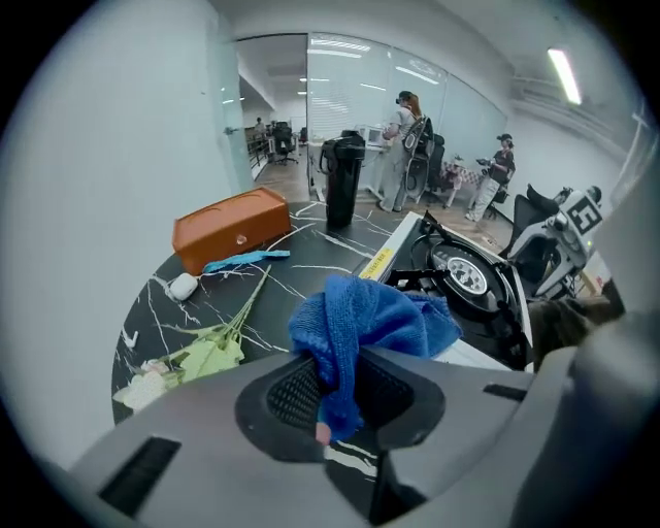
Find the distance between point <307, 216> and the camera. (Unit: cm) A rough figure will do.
42 centimetres.
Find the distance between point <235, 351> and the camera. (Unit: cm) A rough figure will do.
15 centimetres.
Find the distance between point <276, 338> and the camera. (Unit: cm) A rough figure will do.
19 centimetres.
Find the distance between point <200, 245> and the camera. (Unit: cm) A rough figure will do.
24 centimetres.
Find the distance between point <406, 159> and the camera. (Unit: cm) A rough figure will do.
161 centimetres.
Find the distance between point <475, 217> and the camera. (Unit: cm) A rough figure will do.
216 centimetres.
